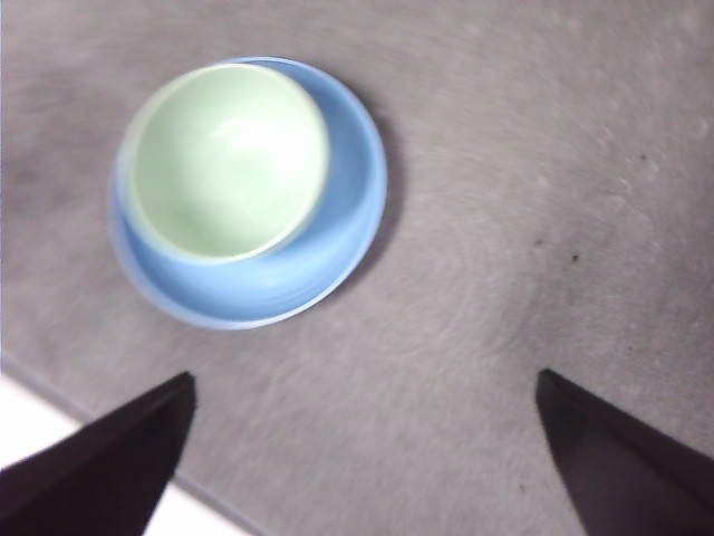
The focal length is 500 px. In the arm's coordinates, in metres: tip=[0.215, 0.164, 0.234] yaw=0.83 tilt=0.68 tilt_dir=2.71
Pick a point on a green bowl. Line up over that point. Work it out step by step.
Green bowl: pixel (224, 153)
Going straight down, the gripper lands at: (444, 401)
Offset right in the image ≈ -0.150 m
Offset up in the image ≈ 0.174 m
Image right, in the arm's axes = (cos(yaw), sin(yaw)) = (cos(0.83), sin(0.83)) = (0.675, 0.738)
Image up, in the arm's axes = (-sin(yaw), cos(yaw)) = (-0.738, 0.675)
Move = offset right × image right + offset up × image up = -0.150 × (0.675, 0.738) + 0.174 × (-0.738, 0.675) = (-0.230, 0.007) m
Goal = tip + move = (0.215, 0.164) + (-0.230, 0.007) = (-0.015, 0.171) m
Distance to move = √((-0.230)² + 0.007²) = 0.230 m
Lined up to begin with (within 0.02 m)? 0.230 ≥ 0.02, so no
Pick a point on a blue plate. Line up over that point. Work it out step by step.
Blue plate: pixel (241, 295)
Going straight down, the gripper lands at: (444, 401)
Offset right in the image ≈ -0.135 m
Offset up in the image ≈ 0.070 m
Image right, in the arm's axes = (cos(yaw), sin(yaw)) = (cos(0.83), sin(0.83)) = (0.675, 0.738)
Image up, in the arm's axes = (-sin(yaw), cos(yaw)) = (-0.738, 0.675)
Move = offset right × image right + offset up × image up = -0.135 × (0.675, 0.738) + 0.070 × (-0.738, 0.675) = (-0.143, -0.052) m
Goal = tip + move = (0.215, 0.164) + (-0.143, -0.052) = (0.072, 0.112) m
Distance to move = √((-0.143)² + (-0.052)²) = 0.152 m
Lined up to begin with (within 0.02 m)? 0.152 ≥ 0.02, so no
